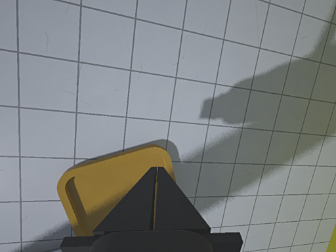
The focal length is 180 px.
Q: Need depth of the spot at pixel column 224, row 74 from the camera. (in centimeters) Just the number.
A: 21.8
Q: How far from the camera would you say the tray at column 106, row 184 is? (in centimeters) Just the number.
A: 20.8
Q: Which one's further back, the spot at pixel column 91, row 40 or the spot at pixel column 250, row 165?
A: spot at pixel column 250, row 165
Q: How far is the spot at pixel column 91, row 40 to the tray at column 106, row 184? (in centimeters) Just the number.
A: 15.3
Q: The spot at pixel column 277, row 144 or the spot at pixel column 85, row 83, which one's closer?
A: spot at pixel column 85, row 83
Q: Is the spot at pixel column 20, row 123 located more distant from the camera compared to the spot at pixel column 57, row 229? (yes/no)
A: No.
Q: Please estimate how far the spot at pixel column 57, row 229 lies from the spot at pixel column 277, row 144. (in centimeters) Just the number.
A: 30.3
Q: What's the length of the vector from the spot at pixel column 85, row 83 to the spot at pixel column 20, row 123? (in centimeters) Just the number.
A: 7.2
